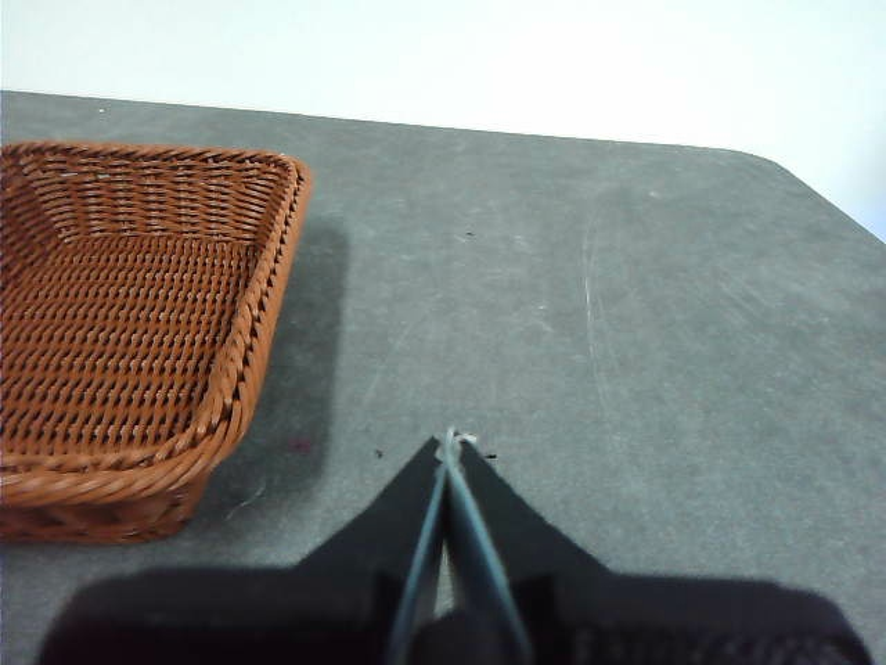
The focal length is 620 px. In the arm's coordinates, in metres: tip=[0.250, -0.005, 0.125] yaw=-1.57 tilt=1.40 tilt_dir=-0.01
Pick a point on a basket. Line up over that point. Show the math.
Basket: pixel (126, 319)
Spot straight below the gripper: below the picture
Offset right in the picture ≈ -0.168 m
Offset up in the picture ≈ 0.192 m
Picture right, in the arm's axes = (cos(yaw), sin(yaw)) = (cos(-1.57), sin(-1.57)) = (0.001, -1.000)
Picture up, in the arm's axes = (-sin(yaw), cos(yaw)) = (1.000, 0.001)
Move = offset right * picture right + offset up * picture up = -0.168 * (0.001, -1.000) + 0.192 * (1.000, 0.001) = (0.192, 0.168) m
Target = tip + move = (0.250, -0.005) + (0.192, 0.168) = (0.442, 0.163) m
Distance to move = sqrt(0.192^2 + 0.168^2) = 0.255 m
Already lined up (within 0.02 m)? 0.255 >= 0.02, so no
